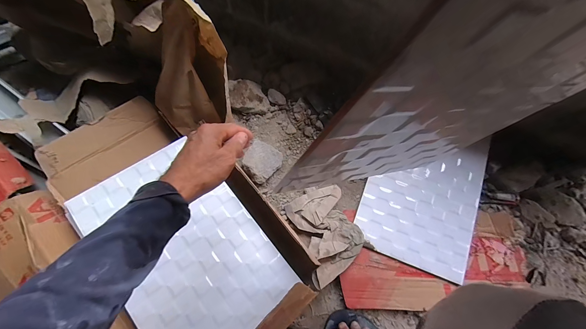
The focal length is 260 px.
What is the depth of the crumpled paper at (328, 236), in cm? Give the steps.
Opposite edges: (309, 187), (342, 272)
True size ≈ 19.8 cm
Apparent size = √((342 - 309)² + (272 - 187)²) = 91 px
Distance = focal length · true size / apparent size = 260 · 19.8 / 91 = 56.6 cm
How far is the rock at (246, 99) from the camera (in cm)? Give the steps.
Opposite edges: (229, 98), (267, 98)
True size ≈ 10.4 cm
Apparent size = 267 - 229 = 38 px
Distance = focal length · true size / apparent size = 260 · 10.4 / 38 = 71.2 cm
